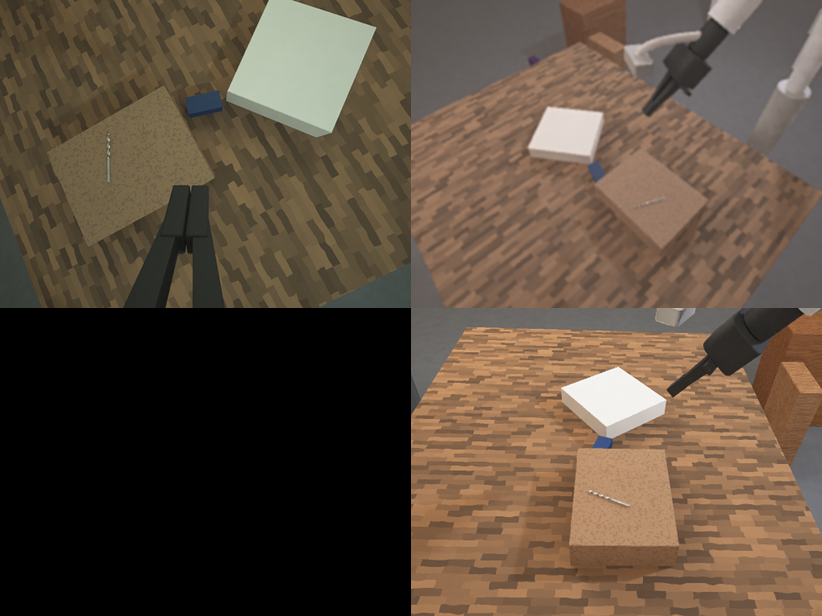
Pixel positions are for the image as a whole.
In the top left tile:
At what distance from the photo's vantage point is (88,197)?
0.223 metres

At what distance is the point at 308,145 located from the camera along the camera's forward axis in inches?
9.92

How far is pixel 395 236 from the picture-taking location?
23.3 cm

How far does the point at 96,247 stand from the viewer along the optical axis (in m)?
0.267

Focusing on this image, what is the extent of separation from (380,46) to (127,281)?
53.3cm

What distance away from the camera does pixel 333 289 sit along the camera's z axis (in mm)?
235

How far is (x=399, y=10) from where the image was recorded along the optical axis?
0.256 meters

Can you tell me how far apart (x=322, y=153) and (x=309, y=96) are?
8.8cm

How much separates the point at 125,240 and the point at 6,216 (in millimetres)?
1780

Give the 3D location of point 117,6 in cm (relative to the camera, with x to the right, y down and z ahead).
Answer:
(-15.6, -26.1, 29.6)

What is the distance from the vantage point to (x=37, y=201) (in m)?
0.281

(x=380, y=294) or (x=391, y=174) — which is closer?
(x=391, y=174)

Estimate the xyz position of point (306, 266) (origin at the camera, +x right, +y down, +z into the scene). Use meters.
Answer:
(0.145, 0.162, 0.240)

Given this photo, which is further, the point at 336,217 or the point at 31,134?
the point at 31,134

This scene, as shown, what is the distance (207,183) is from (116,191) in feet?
0.417

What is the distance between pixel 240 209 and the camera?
253 millimetres

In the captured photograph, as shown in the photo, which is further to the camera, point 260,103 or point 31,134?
point 31,134
